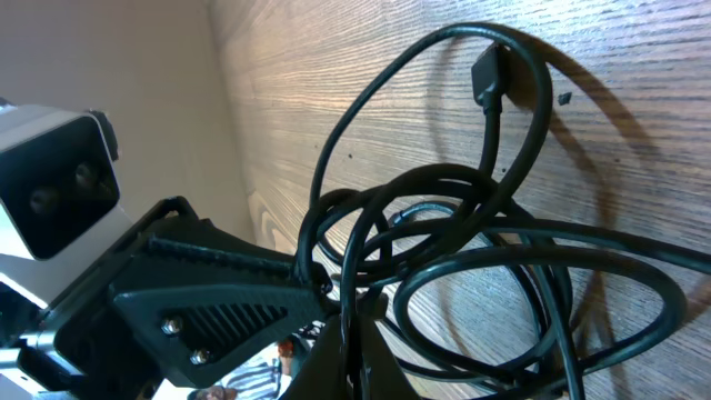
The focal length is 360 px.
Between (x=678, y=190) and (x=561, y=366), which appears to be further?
(x=561, y=366)

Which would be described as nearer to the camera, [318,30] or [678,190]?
[678,190]

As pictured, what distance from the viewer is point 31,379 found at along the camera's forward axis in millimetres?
121

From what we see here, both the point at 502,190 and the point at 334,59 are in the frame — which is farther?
the point at 334,59

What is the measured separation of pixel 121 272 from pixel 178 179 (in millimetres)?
674

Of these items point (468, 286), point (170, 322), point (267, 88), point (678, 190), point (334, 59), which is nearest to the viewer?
point (678, 190)

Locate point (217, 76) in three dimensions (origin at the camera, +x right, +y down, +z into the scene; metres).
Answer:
(-0.276, -0.252, 0.735)

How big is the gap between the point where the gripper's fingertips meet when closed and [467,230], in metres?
0.054

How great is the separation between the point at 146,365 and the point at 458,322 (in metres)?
0.171

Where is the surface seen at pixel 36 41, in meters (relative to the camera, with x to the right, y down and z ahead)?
(-0.518, -0.258, 0.586)

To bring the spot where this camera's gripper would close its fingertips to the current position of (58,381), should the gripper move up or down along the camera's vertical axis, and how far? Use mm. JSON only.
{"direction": "down", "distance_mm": 30}

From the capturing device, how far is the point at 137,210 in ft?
2.375

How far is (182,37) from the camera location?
2.248 ft

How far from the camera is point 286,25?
0.361 m

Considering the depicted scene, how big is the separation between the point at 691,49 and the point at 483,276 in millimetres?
129

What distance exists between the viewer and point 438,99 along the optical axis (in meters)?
0.192

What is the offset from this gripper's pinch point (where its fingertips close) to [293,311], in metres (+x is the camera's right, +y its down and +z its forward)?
(-0.022, 0.008, 0.042)

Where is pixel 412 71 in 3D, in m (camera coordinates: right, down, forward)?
(0.035, -0.073, 0.205)

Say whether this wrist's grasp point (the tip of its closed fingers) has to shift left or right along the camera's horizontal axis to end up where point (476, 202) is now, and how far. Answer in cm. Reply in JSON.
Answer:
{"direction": "right", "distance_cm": 4.4}

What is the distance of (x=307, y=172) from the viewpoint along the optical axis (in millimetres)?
410

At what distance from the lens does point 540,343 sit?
0.156 metres

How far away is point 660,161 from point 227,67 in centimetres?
69.9

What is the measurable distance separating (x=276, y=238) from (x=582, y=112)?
57.3cm

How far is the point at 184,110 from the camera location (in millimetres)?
721

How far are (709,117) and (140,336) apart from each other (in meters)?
0.201

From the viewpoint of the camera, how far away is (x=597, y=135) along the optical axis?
12.6 centimetres

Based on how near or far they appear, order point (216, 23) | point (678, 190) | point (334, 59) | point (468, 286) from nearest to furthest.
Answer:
point (678, 190) → point (468, 286) → point (334, 59) → point (216, 23)
